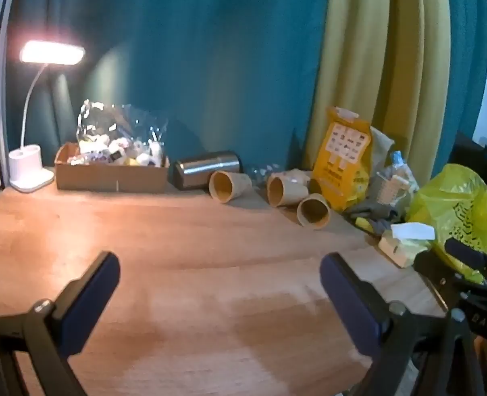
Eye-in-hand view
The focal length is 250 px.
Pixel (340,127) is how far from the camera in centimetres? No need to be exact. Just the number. 62
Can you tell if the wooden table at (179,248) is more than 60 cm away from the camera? No.
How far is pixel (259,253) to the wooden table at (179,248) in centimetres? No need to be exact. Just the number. 14
